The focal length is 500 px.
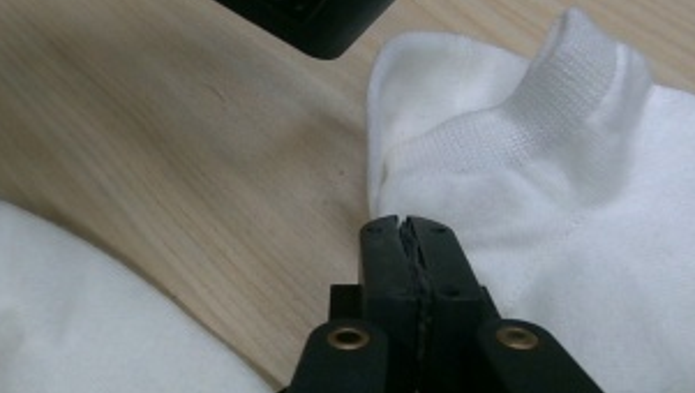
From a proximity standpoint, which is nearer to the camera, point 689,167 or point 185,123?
point 689,167

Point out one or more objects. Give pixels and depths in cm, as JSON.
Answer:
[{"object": "cloth", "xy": [587, 236], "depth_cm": 9.6}]

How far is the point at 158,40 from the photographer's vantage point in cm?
16.1

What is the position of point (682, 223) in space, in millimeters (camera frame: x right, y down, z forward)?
(65, 5, 96)

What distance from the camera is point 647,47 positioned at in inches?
6.41

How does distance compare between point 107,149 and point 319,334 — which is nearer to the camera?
point 319,334

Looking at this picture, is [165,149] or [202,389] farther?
[165,149]

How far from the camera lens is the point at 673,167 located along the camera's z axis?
0.329ft

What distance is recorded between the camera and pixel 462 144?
106mm

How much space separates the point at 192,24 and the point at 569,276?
5.32 inches

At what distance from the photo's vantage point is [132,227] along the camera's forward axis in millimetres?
129

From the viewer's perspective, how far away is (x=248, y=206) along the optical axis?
13.2 centimetres

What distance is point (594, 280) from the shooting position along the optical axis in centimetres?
9.2

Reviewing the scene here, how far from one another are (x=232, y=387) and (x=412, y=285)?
0.057 m

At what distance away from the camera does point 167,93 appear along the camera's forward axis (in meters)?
0.151

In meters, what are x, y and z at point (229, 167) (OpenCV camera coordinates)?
(-0.032, -0.008, 0.138)

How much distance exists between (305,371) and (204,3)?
0.144 metres

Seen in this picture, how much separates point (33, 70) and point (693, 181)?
0.579 feet
